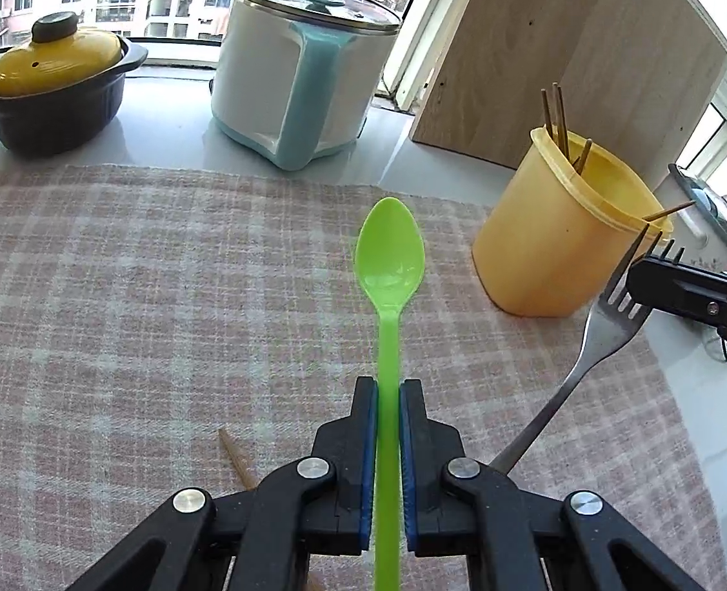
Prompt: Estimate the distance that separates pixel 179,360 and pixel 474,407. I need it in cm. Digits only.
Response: 20.1

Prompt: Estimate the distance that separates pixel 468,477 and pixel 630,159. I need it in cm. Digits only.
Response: 71.5

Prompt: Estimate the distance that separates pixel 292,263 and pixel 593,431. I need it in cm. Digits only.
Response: 28.9

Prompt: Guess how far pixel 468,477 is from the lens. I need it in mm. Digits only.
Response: 75

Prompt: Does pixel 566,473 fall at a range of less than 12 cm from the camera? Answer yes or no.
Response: no

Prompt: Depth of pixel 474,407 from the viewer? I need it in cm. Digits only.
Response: 26.9

